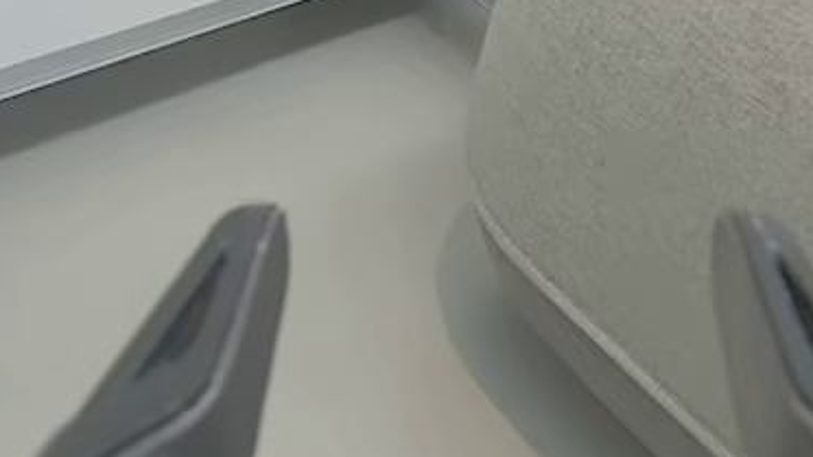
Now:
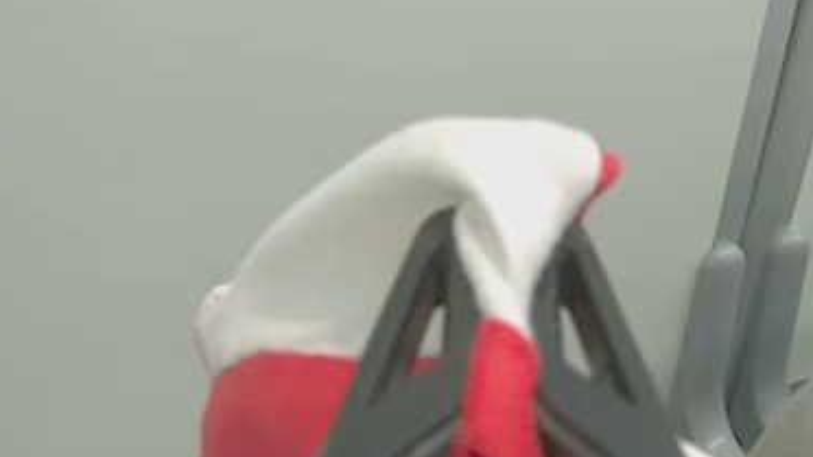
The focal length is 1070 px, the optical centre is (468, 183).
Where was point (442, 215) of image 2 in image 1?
moved
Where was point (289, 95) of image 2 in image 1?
out of view
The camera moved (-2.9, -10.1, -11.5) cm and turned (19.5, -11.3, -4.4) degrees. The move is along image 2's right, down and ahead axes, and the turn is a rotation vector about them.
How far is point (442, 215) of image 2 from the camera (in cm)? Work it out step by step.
Same point in image 1: it moved, so can't triangulate
Estimated depth ≈ 9.5 cm
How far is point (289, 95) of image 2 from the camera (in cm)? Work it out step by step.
Same point in image 1: out of view, so can't triangulate
Estimated depth ≈ 57.1 cm
